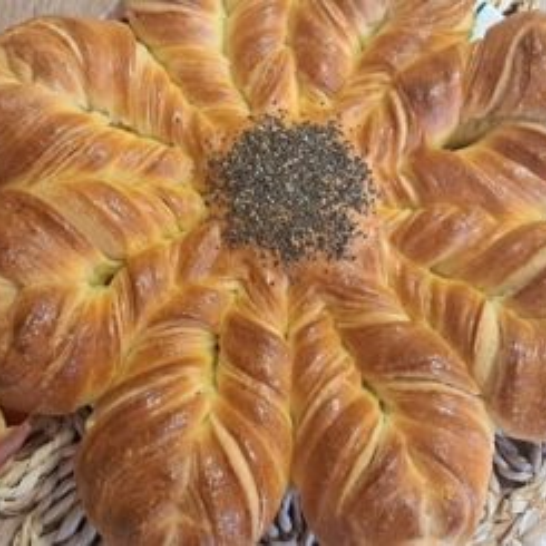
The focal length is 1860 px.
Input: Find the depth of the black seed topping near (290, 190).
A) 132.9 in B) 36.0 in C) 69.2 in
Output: B)
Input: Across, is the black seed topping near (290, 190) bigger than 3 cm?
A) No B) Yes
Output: B)
